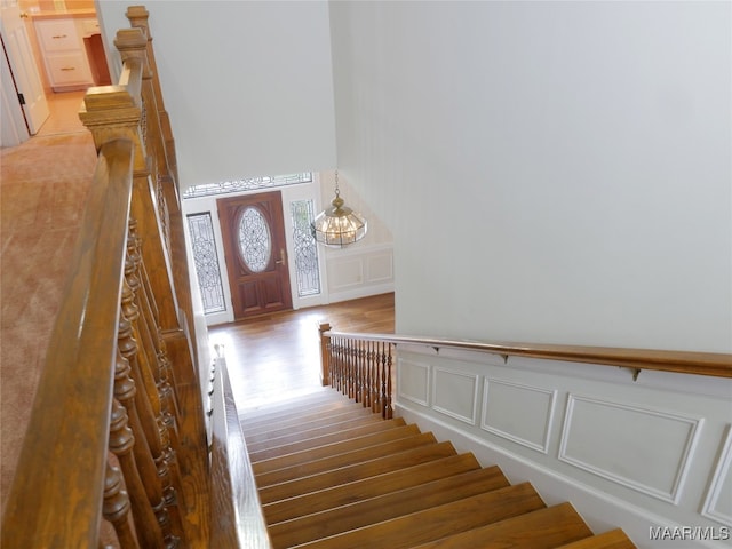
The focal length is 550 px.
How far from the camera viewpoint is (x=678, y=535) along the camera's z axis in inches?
82.0

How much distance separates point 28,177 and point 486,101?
2383 millimetres

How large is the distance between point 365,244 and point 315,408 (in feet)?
11.9

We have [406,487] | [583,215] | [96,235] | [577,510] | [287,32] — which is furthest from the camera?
[287,32]

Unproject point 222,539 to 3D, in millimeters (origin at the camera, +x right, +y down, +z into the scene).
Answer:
(-341, 629, 1295)

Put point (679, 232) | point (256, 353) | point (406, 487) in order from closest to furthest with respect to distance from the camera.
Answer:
point (679, 232), point (406, 487), point (256, 353)

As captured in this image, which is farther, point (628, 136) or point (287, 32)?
point (287, 32)

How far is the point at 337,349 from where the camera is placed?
6496 mm

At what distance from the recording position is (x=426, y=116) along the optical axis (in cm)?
338

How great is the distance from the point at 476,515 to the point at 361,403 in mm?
3179

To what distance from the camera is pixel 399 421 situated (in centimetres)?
473

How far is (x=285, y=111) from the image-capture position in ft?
16.3

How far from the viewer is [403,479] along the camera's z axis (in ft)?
10.5

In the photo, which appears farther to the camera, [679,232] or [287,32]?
[287,32]

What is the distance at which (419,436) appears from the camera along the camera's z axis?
4.07m

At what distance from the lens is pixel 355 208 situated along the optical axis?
875cm

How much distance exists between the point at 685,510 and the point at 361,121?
3506 millimetres

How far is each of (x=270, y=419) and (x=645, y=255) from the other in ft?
15.0

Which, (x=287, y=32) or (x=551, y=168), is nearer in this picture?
(x=551, y=168)

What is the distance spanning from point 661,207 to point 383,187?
2669 millimetres

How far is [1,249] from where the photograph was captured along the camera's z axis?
7.07ft

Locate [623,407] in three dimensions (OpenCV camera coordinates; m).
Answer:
(1.07, 0.55, 2.27)

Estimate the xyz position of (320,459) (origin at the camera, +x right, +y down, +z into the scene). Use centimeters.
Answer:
(-32, 129, 382)
